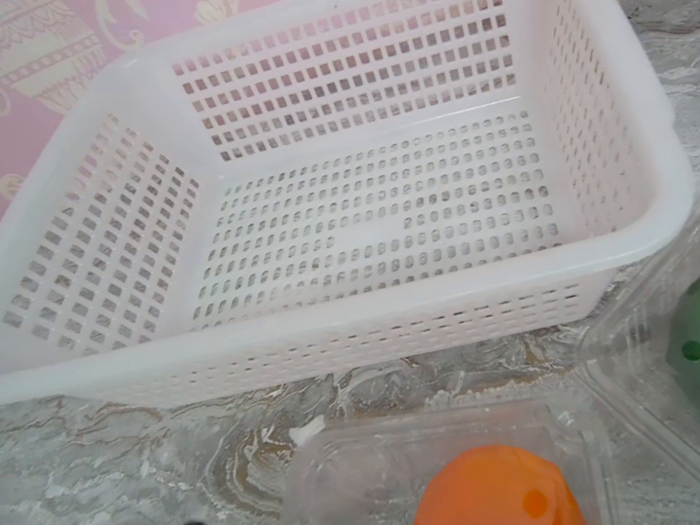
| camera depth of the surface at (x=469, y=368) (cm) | 29 |
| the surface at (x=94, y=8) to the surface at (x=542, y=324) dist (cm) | 42 |
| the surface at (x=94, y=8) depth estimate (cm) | 46 |
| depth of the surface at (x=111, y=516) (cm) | 33 |
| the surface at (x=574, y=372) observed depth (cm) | 26 |
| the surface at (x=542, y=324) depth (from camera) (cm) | 27 |
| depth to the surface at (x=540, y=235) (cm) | 31 |
